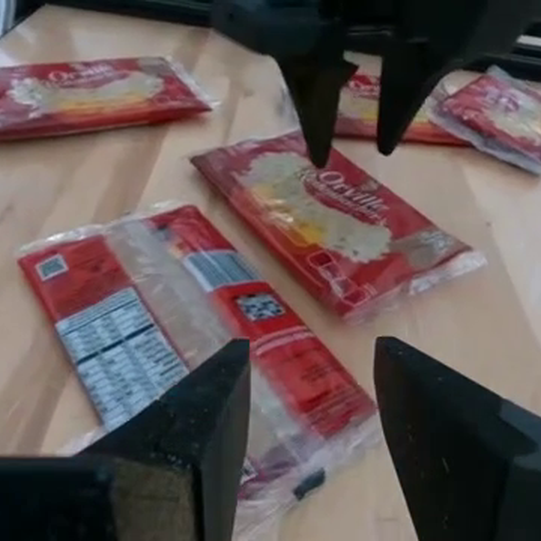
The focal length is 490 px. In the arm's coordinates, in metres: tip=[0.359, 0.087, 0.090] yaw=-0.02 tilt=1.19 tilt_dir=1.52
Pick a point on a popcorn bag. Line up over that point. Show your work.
Popcorn bag: at (36, 99)
Going straight down, the gripper lands at: (268, 526)
Offset right in the picture ≈ -0.168 m
Offset up in the picture ≈ 0.271 m
Picture right, in the arm's axes = (cos(yaw), sin(yaw)) = (cos(-0.02), sin(-0.02)) = (1.000, -0.020)
Picture up, in the arm's axes = (-sin(yaw), cos(yaw)) = (0.020, 1.000)
Move = offset right × picture right + offset up × picture up = -0.168 × (1.000, -0.020) + 0.271 × (0.020, 1.000) = (-0.163, 0.274) m
Goal = tip + move = (0.359, 0.087) + (-0.163, 0.274) = (0.196, 0.361) m
Distance to move = √((-0.163)² + 0.274²) = 0.319 m
Already lined up (within 0.02 m)? 0.319 ≥ 0.02, so no
